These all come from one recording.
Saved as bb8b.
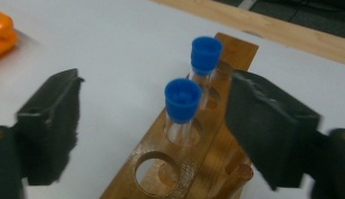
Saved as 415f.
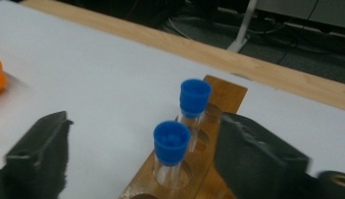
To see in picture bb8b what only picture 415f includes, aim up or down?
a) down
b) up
b)

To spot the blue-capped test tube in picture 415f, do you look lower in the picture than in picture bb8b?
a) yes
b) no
a)

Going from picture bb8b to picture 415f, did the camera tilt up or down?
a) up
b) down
a)

